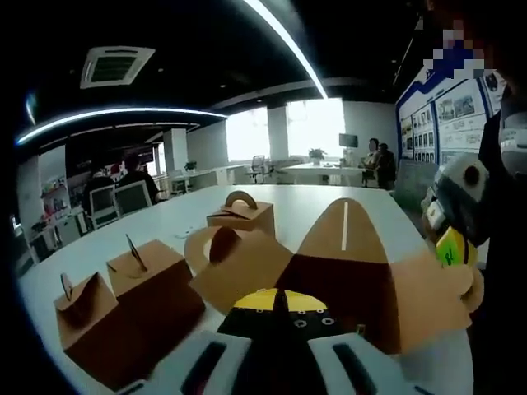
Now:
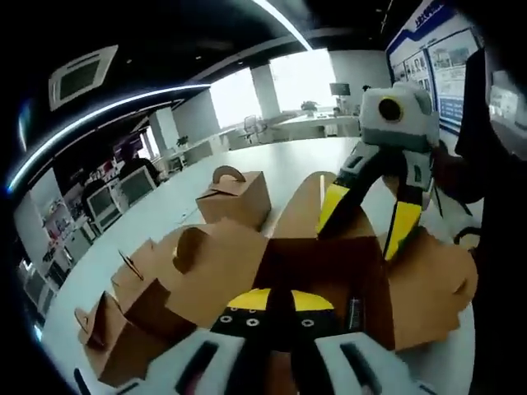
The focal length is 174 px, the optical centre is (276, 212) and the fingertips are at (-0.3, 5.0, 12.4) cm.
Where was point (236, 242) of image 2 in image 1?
[264, 249]
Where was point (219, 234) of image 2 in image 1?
[249, 239]
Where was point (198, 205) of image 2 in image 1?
[209, 222]
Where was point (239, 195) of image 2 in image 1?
[251, 219]
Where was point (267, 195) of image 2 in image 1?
[273, 226]
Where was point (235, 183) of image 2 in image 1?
[247, 209]
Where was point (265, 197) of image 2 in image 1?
[271, 227]
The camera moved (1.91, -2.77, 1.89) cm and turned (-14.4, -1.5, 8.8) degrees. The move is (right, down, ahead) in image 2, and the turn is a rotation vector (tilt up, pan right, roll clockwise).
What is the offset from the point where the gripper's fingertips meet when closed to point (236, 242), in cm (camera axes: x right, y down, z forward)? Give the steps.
In image 1: (264, 249)
Lens distortion: small
Corrected for the turn = (264, 249) rotated by (14.4, 1.5, -8.8) degrees = (271, 206)
Disparity in y = 206 - 242 = -36 px
Pixels from centre = 206 - 212 = -6 px
Depth = (focal length * move down - pixels from centre * move ahead) / disparity = (174 * (-2.77) - (-6) * 1.89) / (-36) = (-481.98 - (-11.34)) / (-36) = -470.64 / (-36) = 13.1 cm
Right of the camera = (x - centre x) * depth / focal length = (236 - 276) * 13.1 / 174 = -3.0 cm
Down from the camera = (y - centre y) * depth / focal length = (242 - 212) * 13.1 / 174 = 2.3 cm
From the fingertips = (right, down, depth) - fingertips = (-3.0, 2.3, 13.1) - (-0.3, 5.0, 12.4) = (-2.7, -2.7, 0.7) cm
If I closed now, would that point be between the fingertips? no
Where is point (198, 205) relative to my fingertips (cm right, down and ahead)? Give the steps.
In image 1: (209, 222)
Lens distortion: too large to triangulate
Depth by eye: about 28.9 cm
Right of the camera: about -13.9 cm
Down from the camera: about -1.3 cm
From the fingertips = (right, down, depth) - fingertips = (-13.9, -1.3, 28.9) - (-0.3, 5.0, 12.4) = (-13.6, -6.3, 16.5) cm
If I closed now, would that point be between the fingertips? no
